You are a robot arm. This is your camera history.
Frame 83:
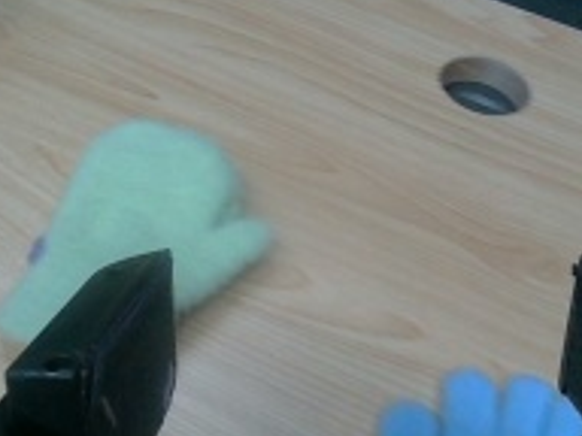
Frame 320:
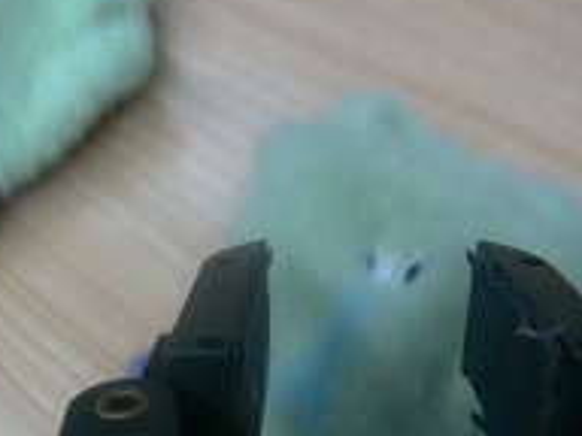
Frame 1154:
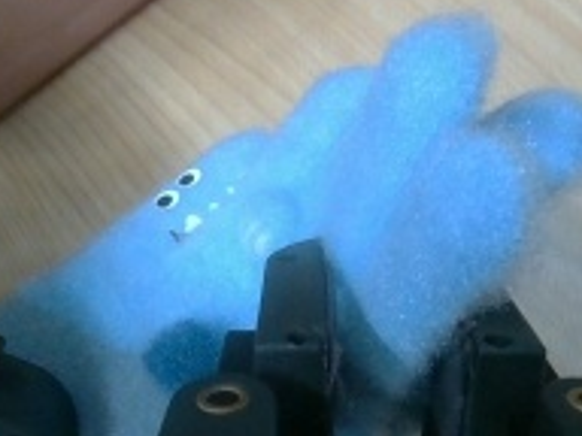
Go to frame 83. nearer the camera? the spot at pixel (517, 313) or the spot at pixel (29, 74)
The spot at pixel (517, 313)
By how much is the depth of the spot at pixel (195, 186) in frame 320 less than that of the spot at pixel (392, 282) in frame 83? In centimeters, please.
11.0cm
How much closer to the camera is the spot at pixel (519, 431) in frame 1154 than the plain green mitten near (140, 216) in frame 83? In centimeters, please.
18.5cm
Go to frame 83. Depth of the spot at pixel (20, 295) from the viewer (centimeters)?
~23.8cm
